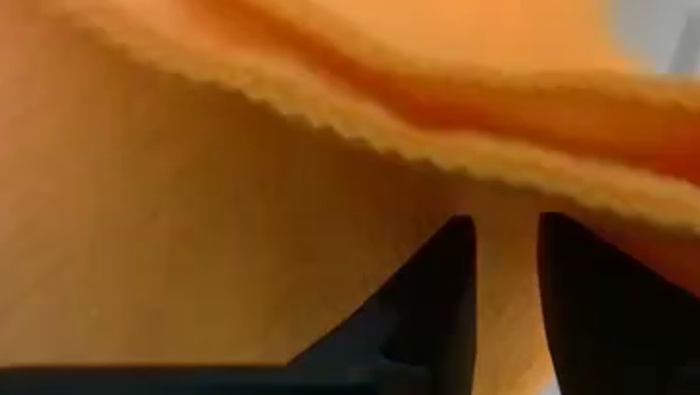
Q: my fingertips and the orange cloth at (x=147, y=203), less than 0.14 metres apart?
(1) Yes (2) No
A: 1
